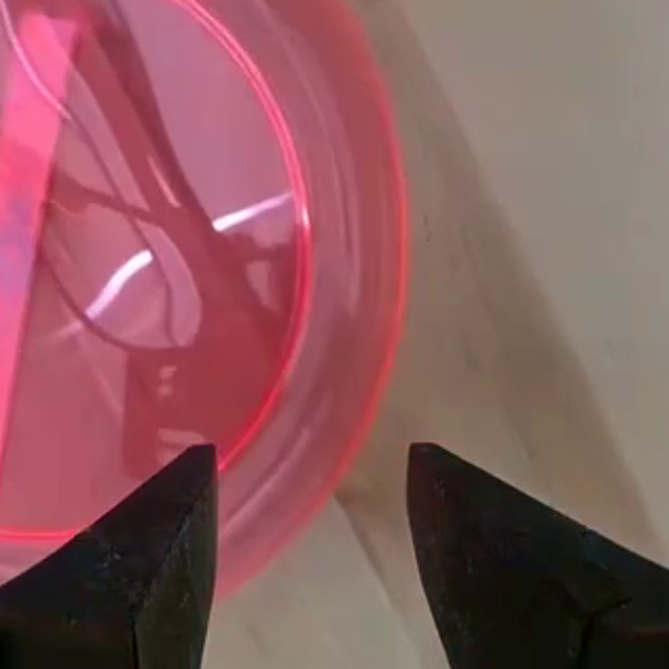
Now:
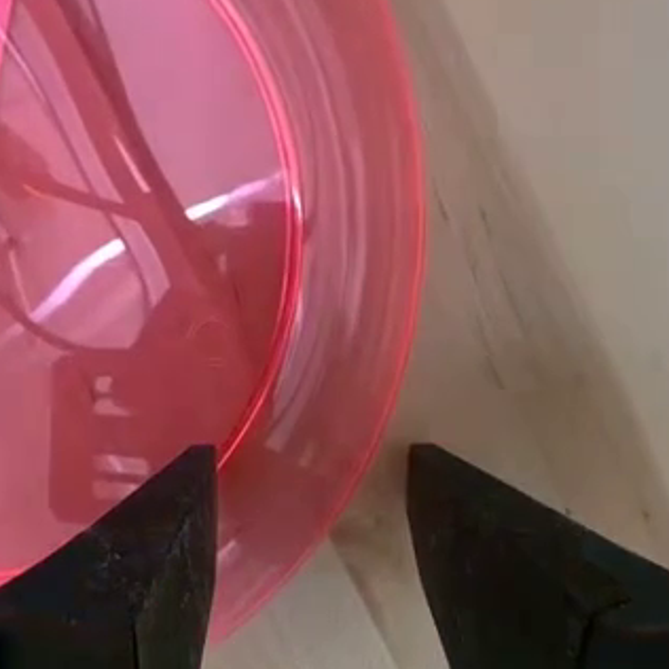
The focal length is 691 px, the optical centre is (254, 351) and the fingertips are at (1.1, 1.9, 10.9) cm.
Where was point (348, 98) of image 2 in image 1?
[344, 128]
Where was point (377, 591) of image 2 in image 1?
[377, 543]
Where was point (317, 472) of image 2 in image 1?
[323, 445]
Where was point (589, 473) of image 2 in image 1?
[561, 452]
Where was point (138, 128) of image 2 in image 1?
[172, 152]
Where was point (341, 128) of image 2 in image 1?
[336, 149]
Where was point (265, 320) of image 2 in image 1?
[281, 317]
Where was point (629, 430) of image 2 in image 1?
[592, 413]
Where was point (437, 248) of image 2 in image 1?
[419, 251]
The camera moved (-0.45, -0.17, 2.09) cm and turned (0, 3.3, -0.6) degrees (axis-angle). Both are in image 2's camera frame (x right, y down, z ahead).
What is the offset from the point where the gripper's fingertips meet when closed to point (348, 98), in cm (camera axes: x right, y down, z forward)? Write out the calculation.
In image 1: (344, 128)
Lens distortion: small
With the camera's turn undone = (344, 128) rotated by (0, -3.3, 0.6) degrees = (306, 130)
Disparity in x = 306 - 348 = -42 px
Pixels from centre = 306 - 254 = 52 px
Depth = (focal length * move right - pixels from centre * move ahead) / disparity = (691 * (-0.45) - 52 * 2.09) / (-42) = (-310.95 - 108.68) / (-42) = -419.63 / (-42) = 10.0 cm
Right of the camera = (x - centre x) * depth / focal length = (348 - 254) * 10.0 / 691 = 1.4 cm
Down from the camera = (y - centre y) * depth / focal length = (98 - 351) * 10.0 / 691 = -3.7 cm
Offset = (right, down, depth) - fingertips = (1.4, -3.7, 10.0) - (1.1, 1.9, 10.9) = (0.3, -5.6, -0.9) cm
Between the fingers? no
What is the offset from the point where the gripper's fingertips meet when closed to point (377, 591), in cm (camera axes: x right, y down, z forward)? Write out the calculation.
In image 1: (377, 543)
Lens distortion: small
With the camera's turn undone = (377, 543) rotated by (0, -3.3, 0.6) degrees = (334, 542)
Disparity in y = 542 - 591 = -49 px
Pixels from centre = 542 - 351 = 191 px
Depth = (focal length * move down - pixels from centre * move ahead) / disparity = (691 * (-0.17) - 191 * 2.09) / (-49) = (-117.47 - 399.19) / (-49) = -516.66 / (-49) = 10.5 cm
Right of the camera = (x - centre x) * depth / focal length = (377 - 254) * 10.5 / 691 = 1.9 cm
Down from the camera = (y - centre y) * depth / focal length = (591 - 351) * 10.5 / 691 = 3.6 cm
Offset = (right, down, depth) - fingertips = (1.9, 3.6, 10.5) - (1.1, 1.9, 10.9) = (0.8, 1.7, -0.4) cm
Between the fingers? maybe
